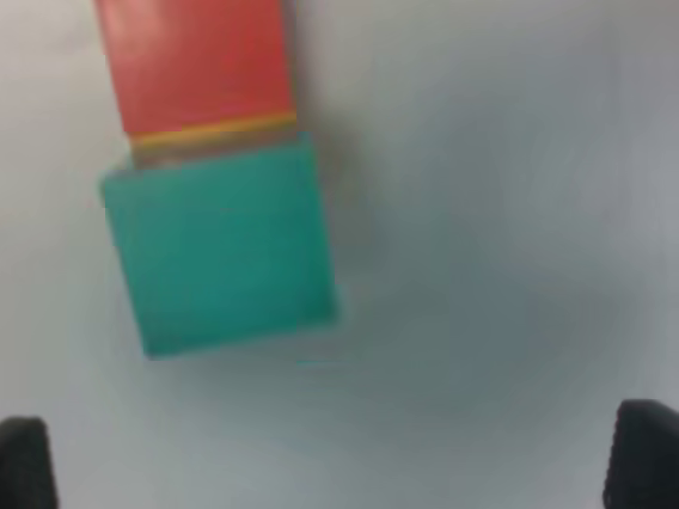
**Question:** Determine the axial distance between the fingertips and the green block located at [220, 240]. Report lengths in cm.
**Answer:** About 3.7 cm

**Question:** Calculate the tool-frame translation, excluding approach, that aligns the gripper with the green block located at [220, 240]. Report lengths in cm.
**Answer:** Left: 1.7 cm / up: 2.3 cm

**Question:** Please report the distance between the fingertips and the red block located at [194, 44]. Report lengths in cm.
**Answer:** About 9.6 cm

